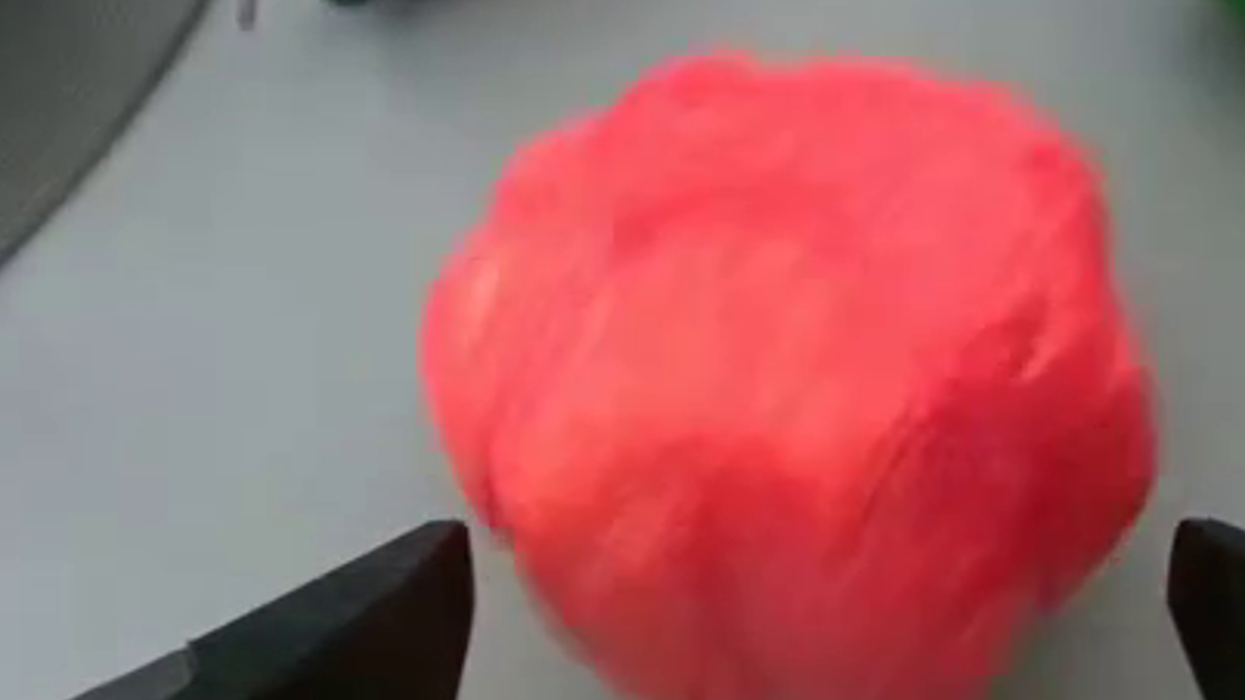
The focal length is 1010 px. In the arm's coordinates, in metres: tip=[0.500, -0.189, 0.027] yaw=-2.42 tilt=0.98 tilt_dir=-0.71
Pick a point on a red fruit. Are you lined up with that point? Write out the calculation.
Red fruit: pixel (791, 391)
Spot straight below the gripper: (812, 574)
Error right in the image: about 0.003 m
Error up in the image: about -0.001 m
Image right, in the arm's axes = (cos(yaw), sin(yaw)) = (cos(-2.42), sin(-2.42)) = (-0.751, -0.661)
Image up, in the arm's axes = (-sin(yaw), cos(yaw)) = (0.661, -0.751)
Move = error right * image right + error up * image up = 0.003 * (-0.751, -0.661) + (-0.001) * (0.661, -0.751) = (-0.003, -0.001) m
Target = tip + move = (0.500, -0.189) + (-0.003, -0.001) = (0.497, -0.190) m
Length of the move = sqrt((-0.003)^2 + (-0.001)^2) = 0.003 m
Lined up (within 0.02 m)? 0.003 < 0.02, so yes
